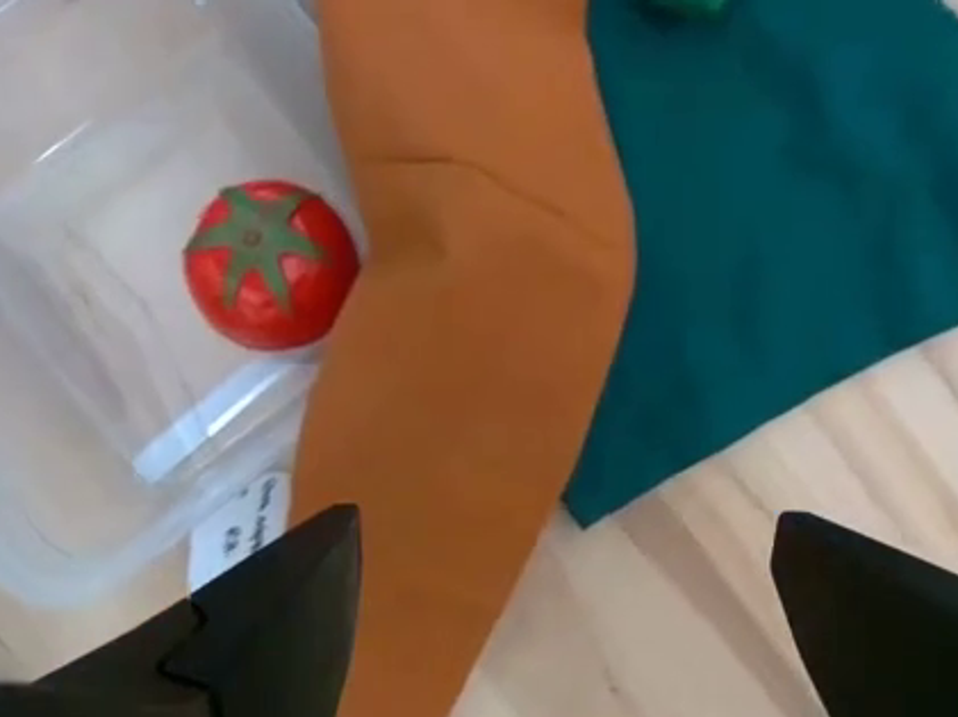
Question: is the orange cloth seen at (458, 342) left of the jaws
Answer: Yes.

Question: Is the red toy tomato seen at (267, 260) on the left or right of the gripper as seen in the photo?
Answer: To reach the red toy tomato seen at (267, 260), the hand has to go left.

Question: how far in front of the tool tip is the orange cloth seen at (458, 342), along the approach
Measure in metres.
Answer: Along where the gripper points, the separation between its tips and the orange cloth seen at (458, 342) is 0.093 m.

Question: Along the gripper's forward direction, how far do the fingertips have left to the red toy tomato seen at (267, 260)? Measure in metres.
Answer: Moving straight along its axis, the tool tip reaches the level of the red toy tomato seen at (267, 260) after 0.131 m.

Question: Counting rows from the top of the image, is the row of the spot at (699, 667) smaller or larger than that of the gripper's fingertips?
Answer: The row number is larger for the spot at (699, 667).

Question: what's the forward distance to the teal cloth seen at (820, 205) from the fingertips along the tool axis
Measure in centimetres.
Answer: Along where the gripper points, the separation between its tips and the teal cloth seen at (820, 205) is 19.6 cm.

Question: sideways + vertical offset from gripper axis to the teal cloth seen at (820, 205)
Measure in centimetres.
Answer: The alignment correction needed for the teal cloth seen at (820, 205) in the tool frame is 11.4 cm to the right and 3.2 cm up.

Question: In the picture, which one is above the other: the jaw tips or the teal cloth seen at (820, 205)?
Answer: The teal cloth seen at (820, 205) appears above the jaw tips in the picture.

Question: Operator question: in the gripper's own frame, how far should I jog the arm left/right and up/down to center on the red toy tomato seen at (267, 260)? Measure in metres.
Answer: The alignment correction needed for the red toy tomato seen at (267, 260) in gripper coordinates is 0.079 m to the left and 0.021 m up.

